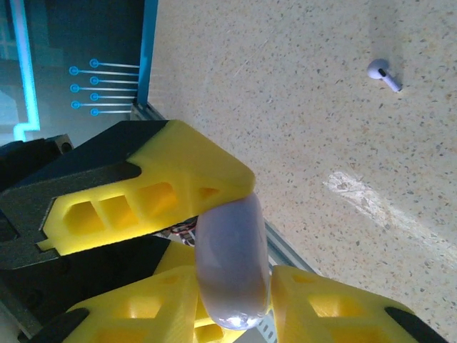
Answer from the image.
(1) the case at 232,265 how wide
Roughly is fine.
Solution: 2 cm
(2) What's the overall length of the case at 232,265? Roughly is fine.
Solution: 4 cm
